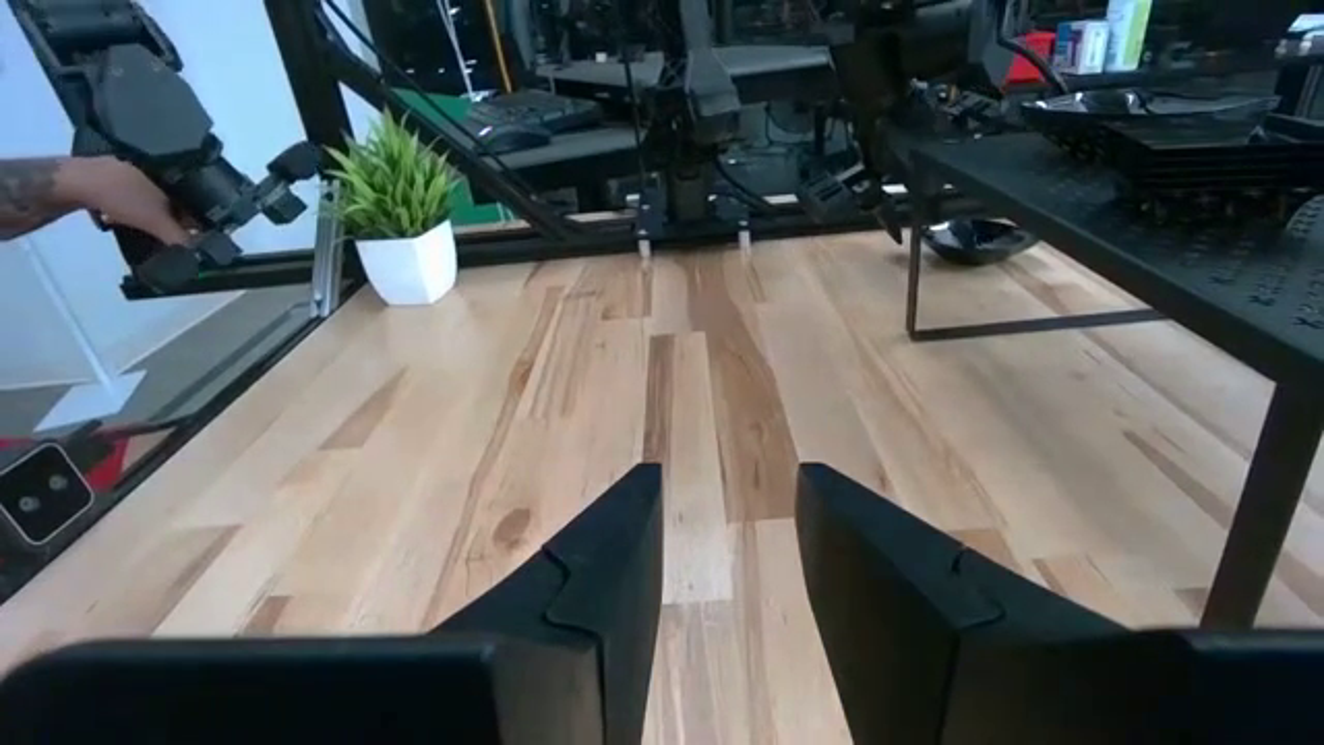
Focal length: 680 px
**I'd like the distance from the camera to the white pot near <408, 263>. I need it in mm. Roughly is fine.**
approximately 618 mm

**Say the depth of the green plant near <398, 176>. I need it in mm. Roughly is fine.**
approximately 583 mm

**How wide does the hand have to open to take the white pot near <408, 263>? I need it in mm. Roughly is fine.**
approximately 81 mm

